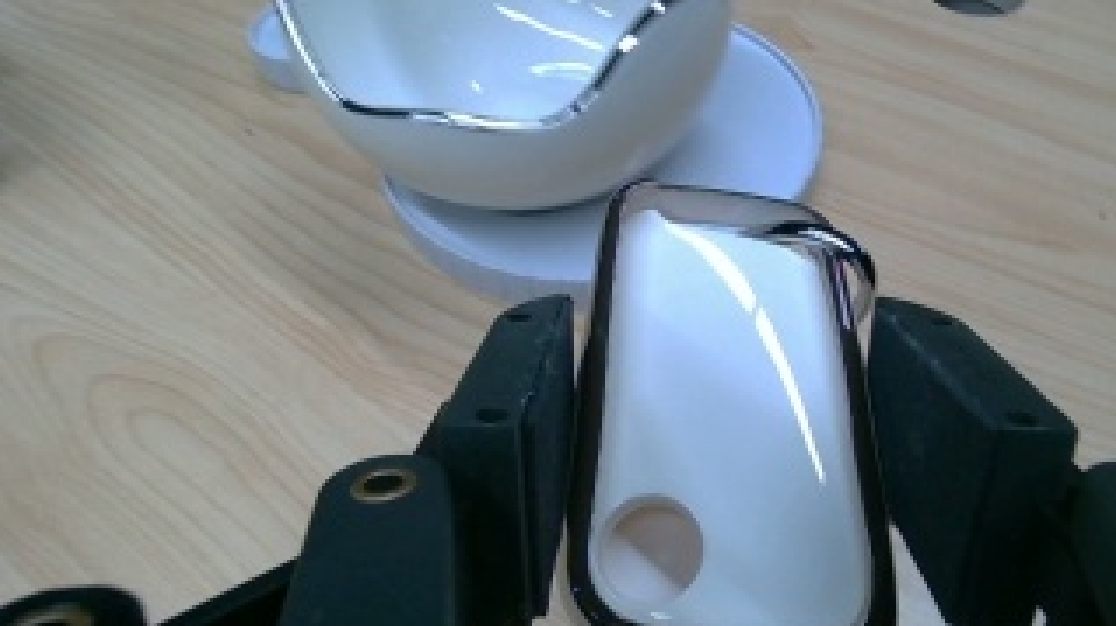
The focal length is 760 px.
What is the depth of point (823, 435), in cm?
9.6
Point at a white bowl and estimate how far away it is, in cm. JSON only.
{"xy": [509, 36], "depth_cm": 28.1}
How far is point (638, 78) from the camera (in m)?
0.203
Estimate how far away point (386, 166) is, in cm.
22.4
